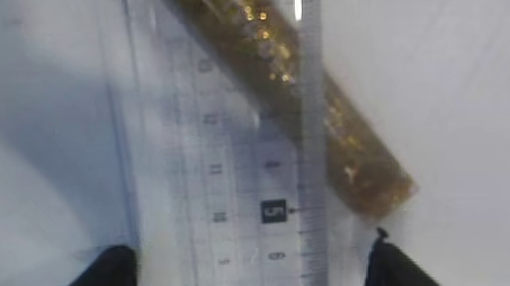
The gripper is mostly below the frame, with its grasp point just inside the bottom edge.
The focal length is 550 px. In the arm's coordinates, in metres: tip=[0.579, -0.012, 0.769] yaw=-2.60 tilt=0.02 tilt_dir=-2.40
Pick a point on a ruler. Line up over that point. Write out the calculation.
Ruler: pixel (247, 221)
Where the gripper would land: (251, 276)
Gap right in the image ~ -0.002 m
Gap up in the image ~ 0.014 m
Image right, in the arm's axes = (cos(yaw), sin(yaw)) = (cos(-2.60), sin(-2.60)) = (-0.857, -0.516)
Image up, in the arm's axes = (-sin(yaw), cos(yaw)) = (0.516, -0.857)
Move = gap right * image right + gap up * image up = -0.002 * (-0.857, -0.516) + 0.014 * (0.516, -0.857) = (0.009, -0.011) m
Goal = tip + move = (0.579, -0.012) + (0.009, -0.011) = (0.588, -0.023) m
Distance to move = sqrt(0.009**2 + (-0.011)**2) = 0.014 m
Lined up before moving (within 0.02 m)? 0.014 < 0.02, so yes
